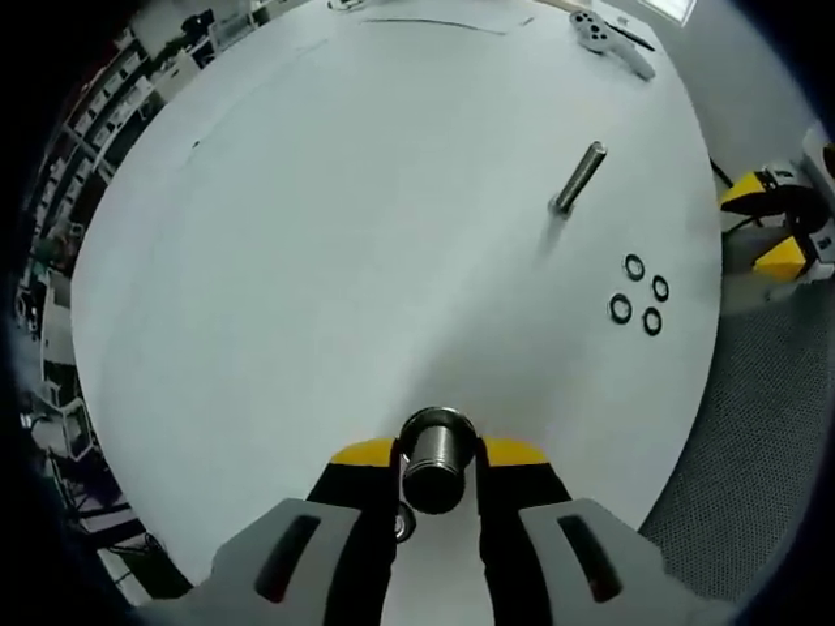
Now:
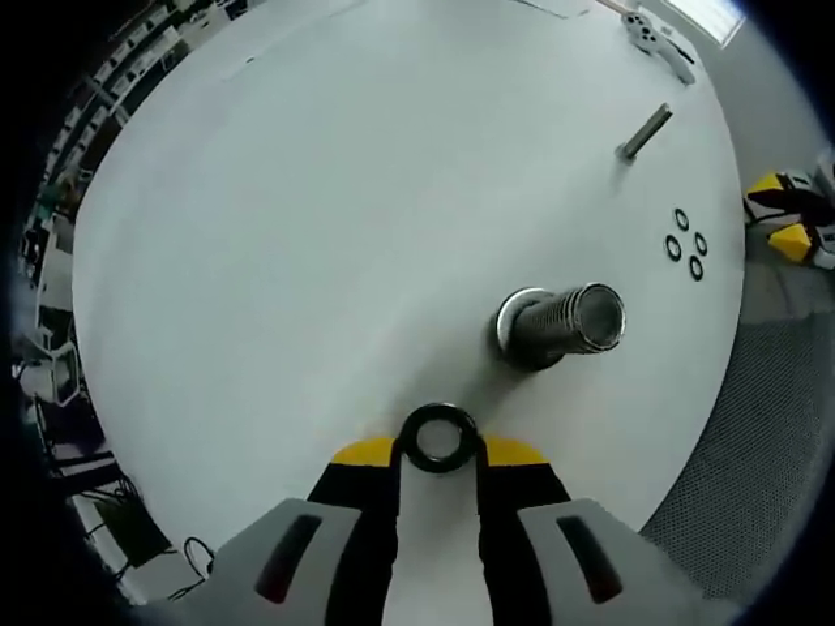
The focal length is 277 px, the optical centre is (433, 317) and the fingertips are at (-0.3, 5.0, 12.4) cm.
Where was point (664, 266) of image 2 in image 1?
[611, 331]
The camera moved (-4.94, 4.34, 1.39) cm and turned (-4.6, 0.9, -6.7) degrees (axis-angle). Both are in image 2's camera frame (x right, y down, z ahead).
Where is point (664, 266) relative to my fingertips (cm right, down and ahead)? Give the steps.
In image 1: (611, 331)
Lens distortion: too large to triangulate
Depth ~ 13.3 cm
Right of the camera ~ 15.4 cm
Down from the camera ~ -3.3 cm
From the fingertips = (right, down, depth) - fingertips = (15.4, -3.3, 13.3) - (-0.3, 5.0, 12.4) = (15.7, -8.3, 0.9) cm
Would the fingertips close on that exact spot? no
